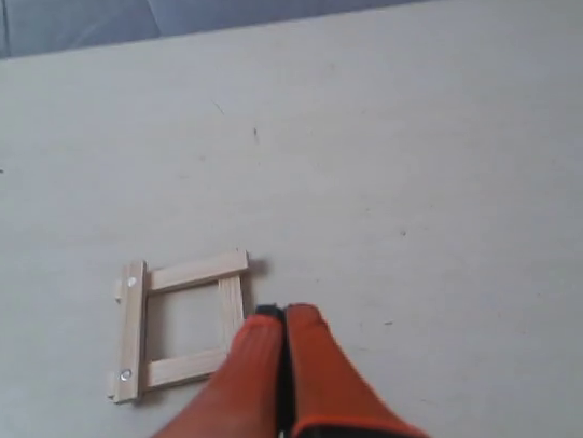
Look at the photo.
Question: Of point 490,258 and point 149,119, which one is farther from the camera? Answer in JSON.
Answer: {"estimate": "point 149,119"}

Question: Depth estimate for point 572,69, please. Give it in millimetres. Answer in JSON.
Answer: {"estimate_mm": 520}

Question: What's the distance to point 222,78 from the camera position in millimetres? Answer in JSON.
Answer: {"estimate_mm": 588}

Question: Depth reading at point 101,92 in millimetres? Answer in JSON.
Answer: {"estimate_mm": 604}

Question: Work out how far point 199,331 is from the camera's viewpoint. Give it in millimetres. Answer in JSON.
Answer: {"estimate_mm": 410}

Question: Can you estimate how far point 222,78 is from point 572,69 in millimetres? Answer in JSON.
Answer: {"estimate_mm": 358}

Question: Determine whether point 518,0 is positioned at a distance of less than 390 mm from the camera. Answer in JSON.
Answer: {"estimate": false}

